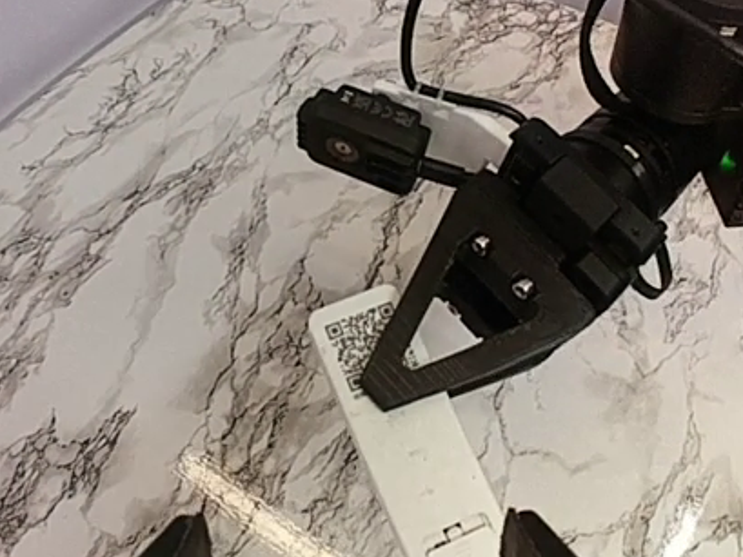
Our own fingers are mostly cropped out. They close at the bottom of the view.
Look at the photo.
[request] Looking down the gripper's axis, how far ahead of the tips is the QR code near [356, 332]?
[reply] Approximately 0.114 meters.
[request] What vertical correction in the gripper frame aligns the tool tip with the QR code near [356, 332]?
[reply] 0.033 meters down.
